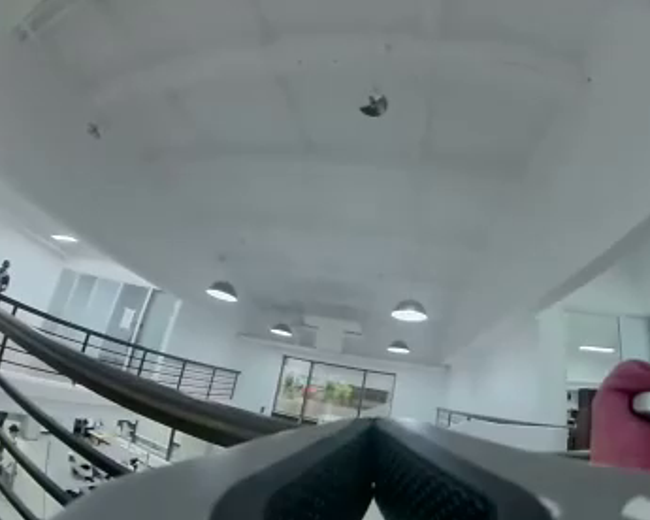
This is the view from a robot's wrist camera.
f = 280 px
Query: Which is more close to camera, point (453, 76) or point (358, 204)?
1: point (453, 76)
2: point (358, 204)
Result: 1: point (453, 76)
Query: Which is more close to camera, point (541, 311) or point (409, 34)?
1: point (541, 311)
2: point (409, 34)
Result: 2: point (409, 34)
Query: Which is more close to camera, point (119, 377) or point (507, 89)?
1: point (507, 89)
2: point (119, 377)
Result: 2: point (119, 377)
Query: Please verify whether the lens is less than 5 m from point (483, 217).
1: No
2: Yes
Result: 2: Yes
